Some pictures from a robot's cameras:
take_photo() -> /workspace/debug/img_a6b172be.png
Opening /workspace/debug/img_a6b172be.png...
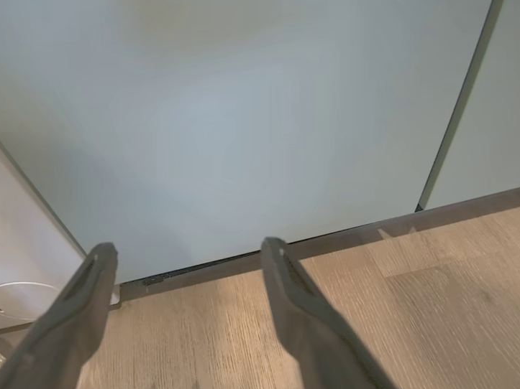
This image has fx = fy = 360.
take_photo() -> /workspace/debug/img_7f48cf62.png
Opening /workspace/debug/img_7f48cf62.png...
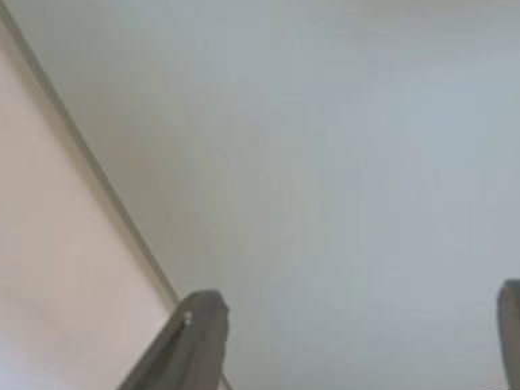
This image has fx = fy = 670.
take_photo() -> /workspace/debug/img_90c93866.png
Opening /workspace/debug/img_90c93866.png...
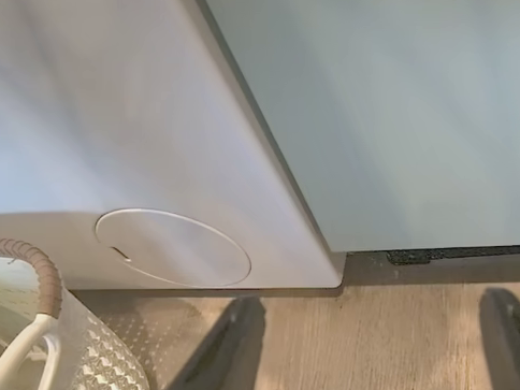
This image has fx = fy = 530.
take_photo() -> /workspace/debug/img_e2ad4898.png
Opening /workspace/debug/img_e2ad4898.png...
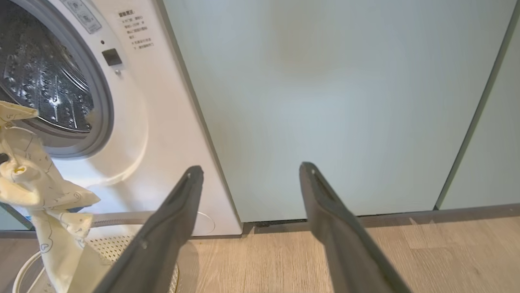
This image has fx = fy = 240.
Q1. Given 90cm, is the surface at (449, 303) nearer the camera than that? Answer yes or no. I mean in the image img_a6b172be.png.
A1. Yes

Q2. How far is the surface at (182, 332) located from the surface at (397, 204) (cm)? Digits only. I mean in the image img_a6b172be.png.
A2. 33.4

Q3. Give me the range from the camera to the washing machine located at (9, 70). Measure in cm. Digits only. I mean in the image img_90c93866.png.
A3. 28.1

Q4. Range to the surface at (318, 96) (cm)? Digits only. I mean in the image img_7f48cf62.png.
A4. 30.5

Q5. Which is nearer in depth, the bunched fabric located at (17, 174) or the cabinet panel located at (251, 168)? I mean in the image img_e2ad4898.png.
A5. bunched fabric

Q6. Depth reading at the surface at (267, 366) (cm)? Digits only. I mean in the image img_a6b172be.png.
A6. 45.1

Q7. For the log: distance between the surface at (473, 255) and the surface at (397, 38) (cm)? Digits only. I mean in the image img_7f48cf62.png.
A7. 14.6

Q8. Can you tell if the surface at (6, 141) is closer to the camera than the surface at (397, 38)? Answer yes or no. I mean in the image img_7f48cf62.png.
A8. No

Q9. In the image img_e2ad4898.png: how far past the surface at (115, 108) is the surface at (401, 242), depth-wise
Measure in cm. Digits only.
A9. 15.7

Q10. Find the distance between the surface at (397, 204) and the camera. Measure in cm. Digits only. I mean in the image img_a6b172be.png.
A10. 47.8

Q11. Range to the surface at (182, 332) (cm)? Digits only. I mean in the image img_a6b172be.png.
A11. 48.1

